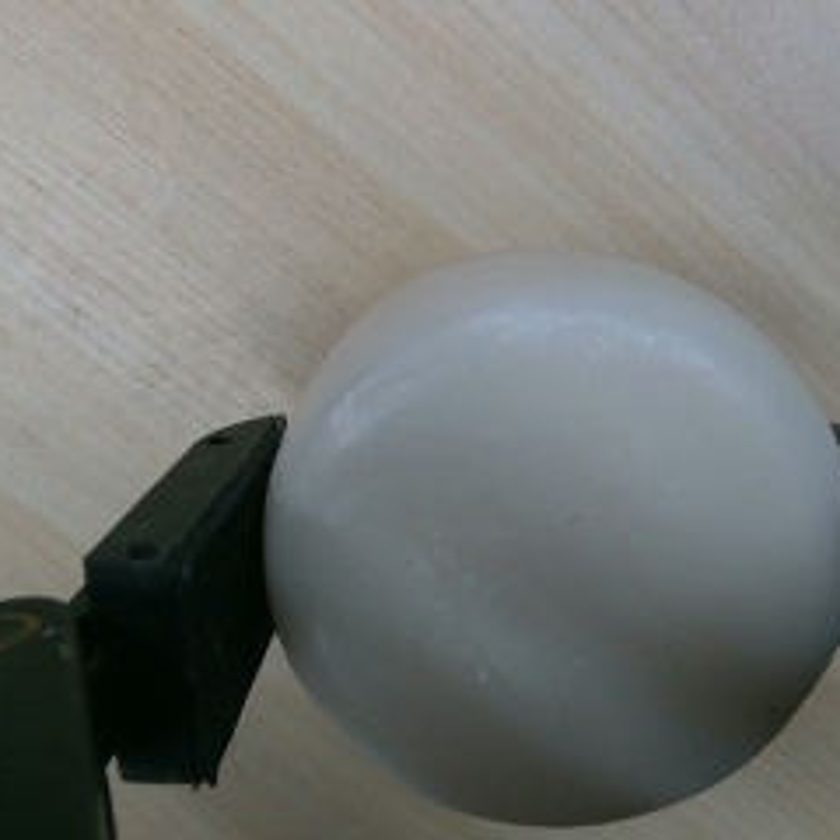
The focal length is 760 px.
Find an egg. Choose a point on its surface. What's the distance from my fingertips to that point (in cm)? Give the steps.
Where the fingertips would meet: at (535, 463), depth ~ 11.2 cm
Egg: at (561, 516), depth ~ 7.4 cm
Ahead = object depth - fingertip depth = 7.4 - 11.2 = -3.8 cm
Right of the fingertips ~ 0.0 cm
Down from the fingertips ~ 0.3 cm
Straight-line distance = sqrt(ahead**2 + right**2 + down**2) = sqrt((-3.8)**2 + 0.0**2 + 0.3**2) = 3.8 cm
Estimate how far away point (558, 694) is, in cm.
7.9
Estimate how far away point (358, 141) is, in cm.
11.6
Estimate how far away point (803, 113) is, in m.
0.12
